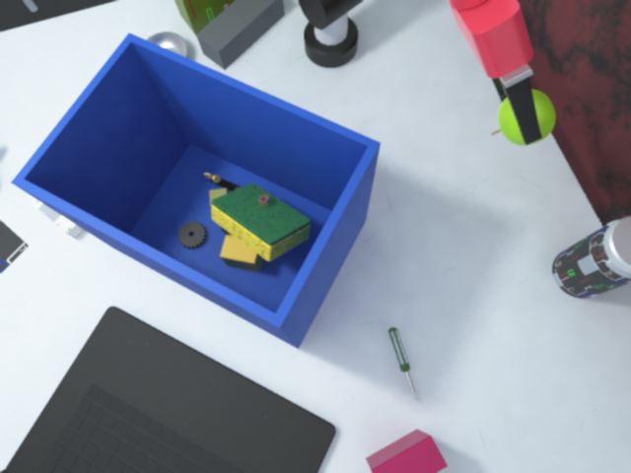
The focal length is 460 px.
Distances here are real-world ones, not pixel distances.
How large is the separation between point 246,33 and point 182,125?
7.88 inches

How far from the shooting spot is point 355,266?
63.3cm

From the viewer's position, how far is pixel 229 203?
56.8cm

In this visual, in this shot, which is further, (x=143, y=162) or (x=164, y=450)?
(x=143, y=162)

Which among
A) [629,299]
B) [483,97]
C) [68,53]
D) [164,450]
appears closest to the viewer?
[164,450]

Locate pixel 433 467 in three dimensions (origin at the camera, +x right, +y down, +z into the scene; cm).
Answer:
(12.1, 23.8, 47.4)

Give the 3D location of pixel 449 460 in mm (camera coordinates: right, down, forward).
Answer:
(160, 269, 554)

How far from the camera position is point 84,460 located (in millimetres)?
557

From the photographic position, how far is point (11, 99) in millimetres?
742

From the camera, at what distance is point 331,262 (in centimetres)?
51.4

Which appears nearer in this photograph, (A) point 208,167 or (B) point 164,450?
(B) point 164,450

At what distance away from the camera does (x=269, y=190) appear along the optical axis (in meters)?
0.671

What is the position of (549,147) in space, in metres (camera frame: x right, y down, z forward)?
(0.345, -0.132, 0.679)

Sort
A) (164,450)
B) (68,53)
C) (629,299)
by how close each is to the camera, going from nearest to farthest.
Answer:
(164,450), (629,299), (68,53)

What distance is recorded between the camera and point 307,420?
1.846 feet

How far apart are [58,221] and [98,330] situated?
16.4 cm

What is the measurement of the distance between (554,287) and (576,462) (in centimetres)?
21.2

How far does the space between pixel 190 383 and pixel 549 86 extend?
708 mm

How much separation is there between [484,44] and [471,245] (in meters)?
0.319

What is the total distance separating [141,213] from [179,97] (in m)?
0.190

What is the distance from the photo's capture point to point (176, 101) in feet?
1.906

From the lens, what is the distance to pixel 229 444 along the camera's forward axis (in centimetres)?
55.7
